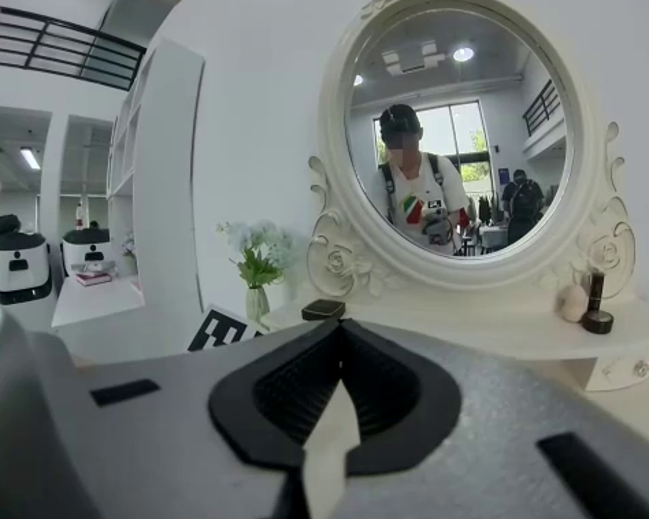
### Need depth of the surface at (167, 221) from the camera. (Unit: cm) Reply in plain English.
The surface at (167, 221) appears at a camera distance of 72.8 centimeters.

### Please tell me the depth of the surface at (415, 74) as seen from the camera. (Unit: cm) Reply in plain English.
The scene depth at the surface at (415, 74) is 29.5 centimeters.

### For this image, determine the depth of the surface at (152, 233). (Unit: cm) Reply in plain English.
Along the camera's viewing axis, the surface at (152, 233) is 68.4 centimeters out.

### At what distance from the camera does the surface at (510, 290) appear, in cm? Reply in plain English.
In this image, the depth of the surface at (510, 290) is roughly 28.1 centimeters.

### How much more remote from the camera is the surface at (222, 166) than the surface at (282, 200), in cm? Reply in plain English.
The distance from the camera to the surface at (222, 166) exceeds that to the surface at (282, 200) by 13.0 centimeters.

